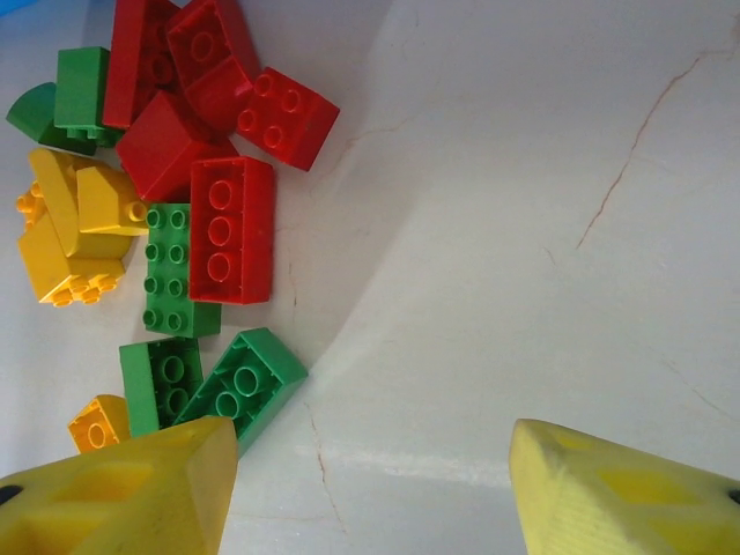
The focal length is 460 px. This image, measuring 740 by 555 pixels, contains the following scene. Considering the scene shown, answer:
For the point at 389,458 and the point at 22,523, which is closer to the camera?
the point at 22,523

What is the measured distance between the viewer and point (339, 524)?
0.204 m

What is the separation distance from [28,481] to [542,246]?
159 mm

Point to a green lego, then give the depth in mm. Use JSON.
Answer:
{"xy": [241, 382], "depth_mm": 199}

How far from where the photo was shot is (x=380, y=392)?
0.640ft

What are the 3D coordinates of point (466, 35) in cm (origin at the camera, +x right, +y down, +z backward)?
(3.9, -9.5, -17.8)

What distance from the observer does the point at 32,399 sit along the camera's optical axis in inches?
11.52

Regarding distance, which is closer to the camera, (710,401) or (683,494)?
(683,494)

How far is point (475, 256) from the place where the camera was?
7.00 inches

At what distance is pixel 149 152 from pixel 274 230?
65mm

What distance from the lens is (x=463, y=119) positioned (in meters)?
0.179

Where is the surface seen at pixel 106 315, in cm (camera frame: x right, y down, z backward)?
(-15.2, 2.2, -26.2)

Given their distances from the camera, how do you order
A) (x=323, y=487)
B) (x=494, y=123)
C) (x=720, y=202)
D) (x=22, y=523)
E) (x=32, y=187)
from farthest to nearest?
(x=32, y=187) → (x=323, y=487) → (x=494, y=123) → (x=720, y=202) → (x=22, y=523)

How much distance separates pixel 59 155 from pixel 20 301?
0.122m

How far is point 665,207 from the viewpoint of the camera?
5.99 inches

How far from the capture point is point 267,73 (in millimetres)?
188

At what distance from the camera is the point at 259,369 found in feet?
0.646

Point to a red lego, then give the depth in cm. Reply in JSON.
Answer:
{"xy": [231, 227], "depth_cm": 19.8}

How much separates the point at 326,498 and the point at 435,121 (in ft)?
0.564
